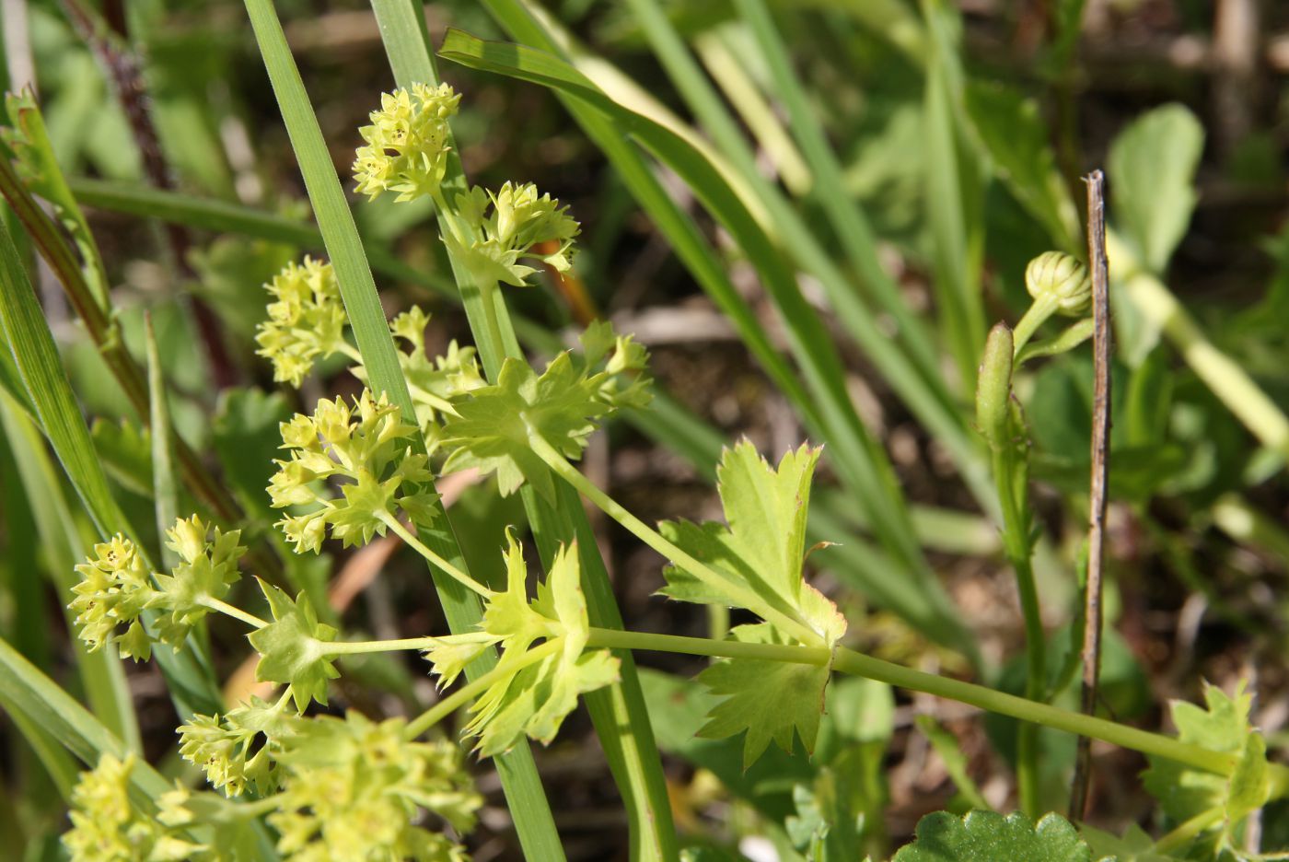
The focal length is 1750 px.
What's the yellow-green flower cluster near (354, 465)'s width?
-> 1.2 centimetres.
How far from the camera would you say the yellow-green flower cluster near (354, 465) is?
A) 20.9 centimetres B) 56.4 centimetres C) 34.3 centimetres D) 12.7 centimetres
-> D
Before I go further, how long is the small green leaflet near (763, 593)?
-> 2.3 centimetres.
how far away is the small green leaflet near (763, 593) from the camera in this shot
A) 13.5 centimetres B) 2.2 centimetres C) 4.1 centimetres D) 7.4 centimetres
-> A
